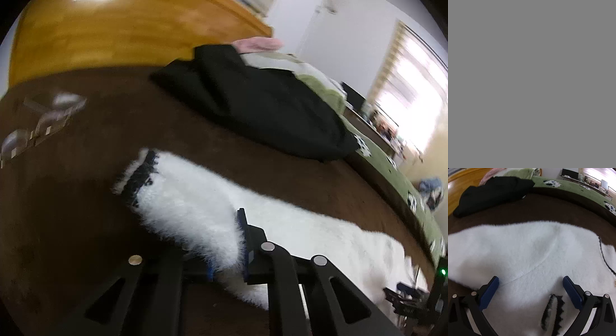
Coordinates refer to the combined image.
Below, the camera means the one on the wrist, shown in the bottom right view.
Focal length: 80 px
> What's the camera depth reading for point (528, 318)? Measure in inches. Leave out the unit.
2.9
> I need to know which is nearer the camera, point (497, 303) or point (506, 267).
point (497, 303)
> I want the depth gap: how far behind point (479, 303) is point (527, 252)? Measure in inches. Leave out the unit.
3.3
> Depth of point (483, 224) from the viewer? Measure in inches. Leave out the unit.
8.4
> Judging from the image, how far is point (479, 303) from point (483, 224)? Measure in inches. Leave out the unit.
9.4
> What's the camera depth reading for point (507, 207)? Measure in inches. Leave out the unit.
11.4
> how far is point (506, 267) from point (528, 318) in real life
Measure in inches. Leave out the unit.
3.2
